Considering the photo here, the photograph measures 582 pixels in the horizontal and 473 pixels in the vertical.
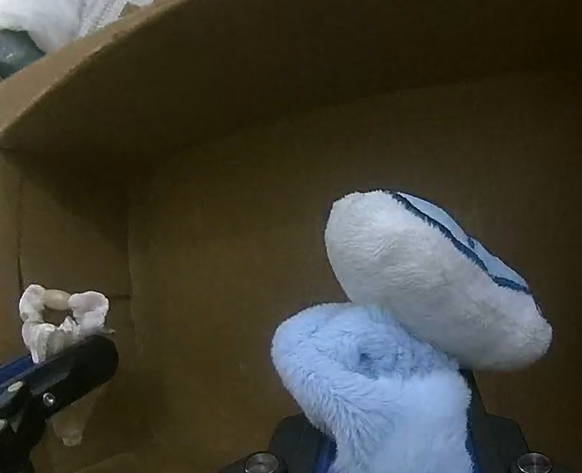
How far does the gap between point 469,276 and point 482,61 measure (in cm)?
12.0

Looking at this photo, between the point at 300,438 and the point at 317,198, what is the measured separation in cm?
14.5

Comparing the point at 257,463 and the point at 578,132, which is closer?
the point at 257,463

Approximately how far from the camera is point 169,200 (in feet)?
0.91

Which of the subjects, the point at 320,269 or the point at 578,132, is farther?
the point at 320,269

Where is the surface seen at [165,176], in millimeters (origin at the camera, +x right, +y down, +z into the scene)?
(-85, -40, 283)

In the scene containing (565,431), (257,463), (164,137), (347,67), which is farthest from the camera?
(164,137)

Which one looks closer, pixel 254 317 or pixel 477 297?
pixel 477 297

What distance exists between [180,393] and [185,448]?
0.120 feet

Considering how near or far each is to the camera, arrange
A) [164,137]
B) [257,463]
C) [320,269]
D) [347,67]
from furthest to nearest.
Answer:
1. [164,137]
2. [320,269]
3. [347,67]
4. [257,463]

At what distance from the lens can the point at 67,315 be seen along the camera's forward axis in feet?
0.69

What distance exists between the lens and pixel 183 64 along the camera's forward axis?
16.9 cm

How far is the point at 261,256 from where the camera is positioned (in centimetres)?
23.4

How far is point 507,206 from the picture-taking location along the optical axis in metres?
0.17

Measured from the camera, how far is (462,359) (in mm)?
94

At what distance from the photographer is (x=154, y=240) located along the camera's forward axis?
0.28m

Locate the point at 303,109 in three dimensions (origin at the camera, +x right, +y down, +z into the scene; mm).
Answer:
(5, -66, 224)

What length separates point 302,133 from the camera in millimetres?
229

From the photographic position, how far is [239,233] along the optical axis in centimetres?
24.4

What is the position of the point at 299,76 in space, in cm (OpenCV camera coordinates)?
(0.1, -7.1, 18.7)

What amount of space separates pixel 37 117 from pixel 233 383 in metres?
0.18

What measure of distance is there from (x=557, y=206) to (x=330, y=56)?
0.374ft

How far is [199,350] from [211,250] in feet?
0.19
